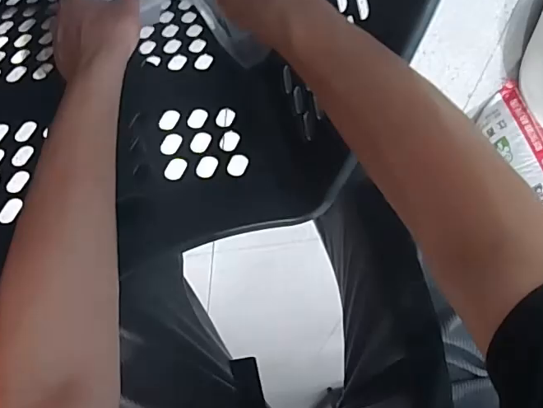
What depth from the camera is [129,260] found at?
1.461 ft

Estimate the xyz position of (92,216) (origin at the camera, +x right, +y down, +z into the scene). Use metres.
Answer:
(-0.107, 0.006, 0.293)

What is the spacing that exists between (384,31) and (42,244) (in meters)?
0.27

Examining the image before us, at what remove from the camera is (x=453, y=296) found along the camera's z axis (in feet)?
0.82

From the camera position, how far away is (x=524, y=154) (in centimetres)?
114.0

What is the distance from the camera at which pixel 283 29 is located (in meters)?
0.34

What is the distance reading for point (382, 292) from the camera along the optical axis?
45.0 cm

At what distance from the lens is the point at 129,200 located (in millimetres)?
454

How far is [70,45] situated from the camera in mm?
372

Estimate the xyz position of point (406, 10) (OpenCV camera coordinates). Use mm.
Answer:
(94, -134, 322)

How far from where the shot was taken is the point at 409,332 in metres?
0.42

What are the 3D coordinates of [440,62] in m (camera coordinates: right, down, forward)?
(0.385, -0.328, 1.080)

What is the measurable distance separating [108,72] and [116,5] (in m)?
0.08

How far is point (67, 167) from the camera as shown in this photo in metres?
0.30
